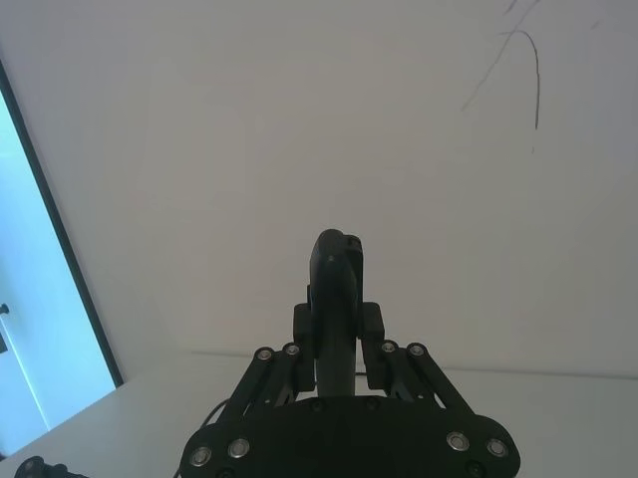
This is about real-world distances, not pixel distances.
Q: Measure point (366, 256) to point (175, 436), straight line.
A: ~39.3 centimetres
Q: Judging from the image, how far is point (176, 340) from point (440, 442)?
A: ~88.0 centimetres
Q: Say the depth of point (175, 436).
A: ~58.2 centimetres
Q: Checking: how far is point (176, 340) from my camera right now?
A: ~88.4 centimetres
